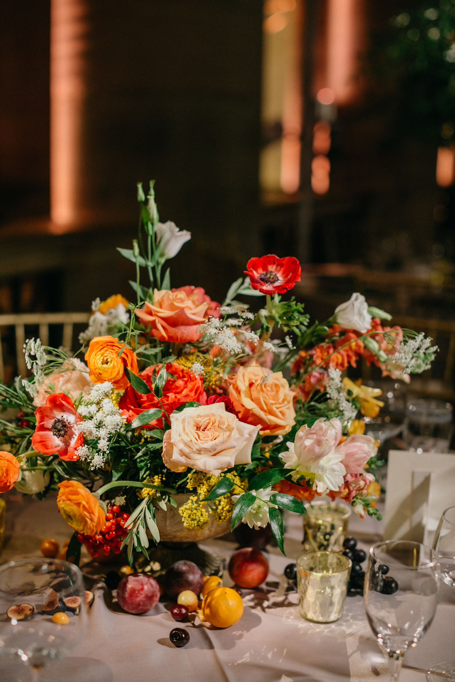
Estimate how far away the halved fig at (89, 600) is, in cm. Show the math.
Edge pixels: (86, 590), (88, 611)
Real size ≈ 3.2 cm
Apparent size = √((88 − 86)² + (611 − 590)²) = 21 px
Focal length ≈ 590 px
Distance = focal length × real size / apparent size = 590 × 3.2 / 21 = 89.9 cm
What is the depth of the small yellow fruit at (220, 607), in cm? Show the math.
Edge pixels: (201, 607), (243, 607)
Real size ≈ 5.8 cm
Apparent size = 243 − 201 = 42 px
Distance = focal length × real size / apparent size = 590 × 5.8 / 42 = 81.5 cm
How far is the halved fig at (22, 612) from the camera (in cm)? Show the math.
Edge pixels: (6, 614), (34, 609)
Real size ≈ 3.1 cm
Apparent size = √((34 − 6)² + (614 − 609)²) = 28 px
Distance = focal length × real size / apparent size = 590 × 3.1 / 28 = 65.3 cm
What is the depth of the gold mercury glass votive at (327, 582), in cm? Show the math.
Edge pixels: (322, 551), (322, 622)
Real size ≈ 10.4 cm
Apparent size = 622 − 551 = 71 px
Distance = focal length × real size / apparent size = 590 × 10.4 / 71 = 86.4 cm
